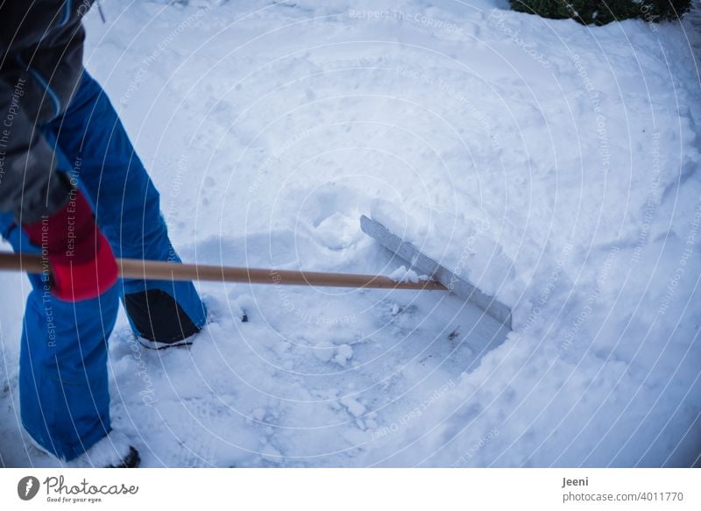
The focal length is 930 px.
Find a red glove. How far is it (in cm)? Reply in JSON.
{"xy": [74, 251], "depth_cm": 160.2}
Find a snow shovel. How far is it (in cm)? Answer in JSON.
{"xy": [435, 271], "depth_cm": 213.2}
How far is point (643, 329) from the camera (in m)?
1.922
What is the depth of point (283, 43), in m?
2.619
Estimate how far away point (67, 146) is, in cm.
178.0
